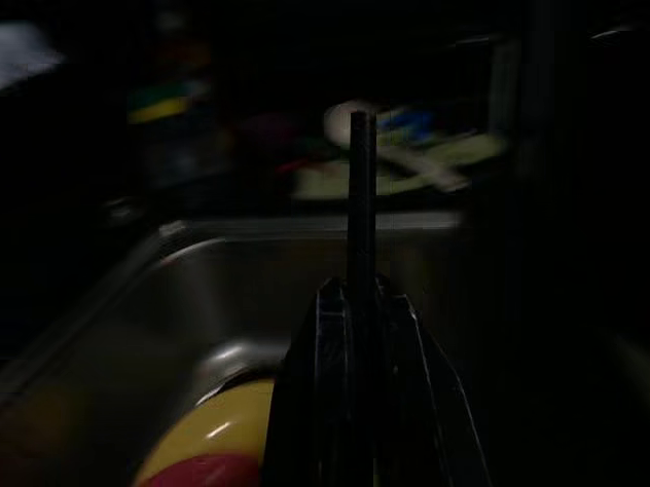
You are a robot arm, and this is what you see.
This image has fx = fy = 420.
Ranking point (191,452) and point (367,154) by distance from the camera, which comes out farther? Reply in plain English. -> Between point (191,452) and point (367,154), the object deeper in the scene is point (191,452).
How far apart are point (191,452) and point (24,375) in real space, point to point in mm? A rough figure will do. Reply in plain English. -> Measured point to point, point (191,452) and point (24,375) are 159 mm apart.
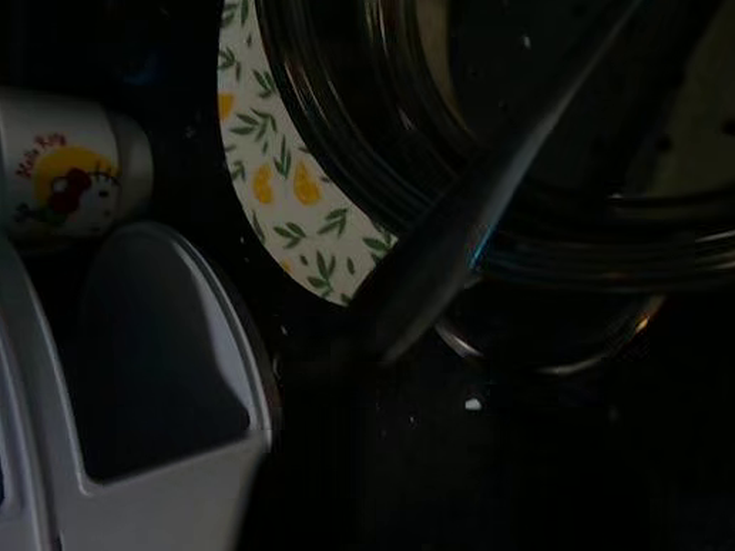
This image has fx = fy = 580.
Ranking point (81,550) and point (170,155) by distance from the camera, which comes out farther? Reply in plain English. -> Between point (81,550) and point (170,155), the object deeper in the scene is point (170,155).
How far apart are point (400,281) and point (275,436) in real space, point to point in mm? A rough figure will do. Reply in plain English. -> Measured point to point, point (400,281) and point (275,436) are 189 mm apart.
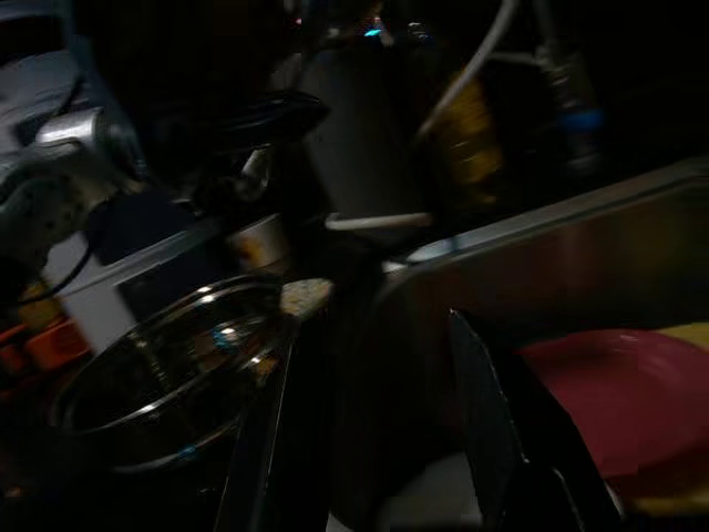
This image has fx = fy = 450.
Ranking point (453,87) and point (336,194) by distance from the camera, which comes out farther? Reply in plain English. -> Between point (453,87) and point (336,194), the object deeper in the scene is point (336,194).
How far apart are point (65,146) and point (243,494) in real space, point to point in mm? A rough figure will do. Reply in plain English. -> Measured point to point, point (65,146) and point (243,494) are 283 mm apart.
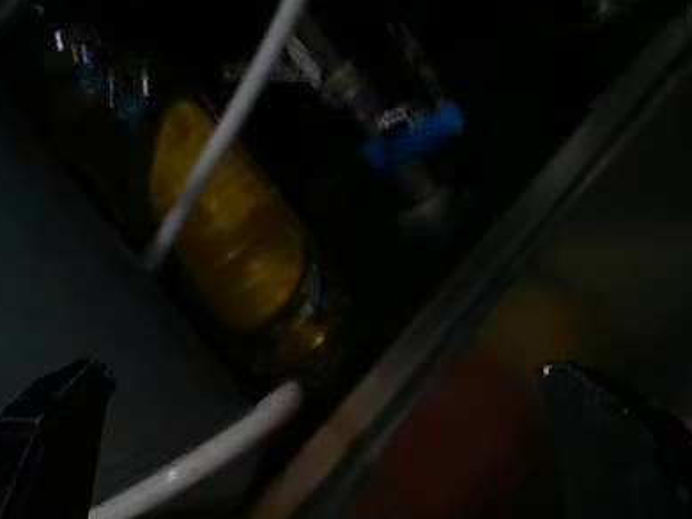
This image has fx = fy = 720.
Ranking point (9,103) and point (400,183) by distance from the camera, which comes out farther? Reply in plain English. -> Between point (9,103) and point (400,183), the object deeper in the scene is point (400,183).
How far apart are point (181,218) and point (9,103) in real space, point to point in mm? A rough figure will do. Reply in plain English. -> Measured point to point, point (181,218) and point (9,103) are 103 mm apart.
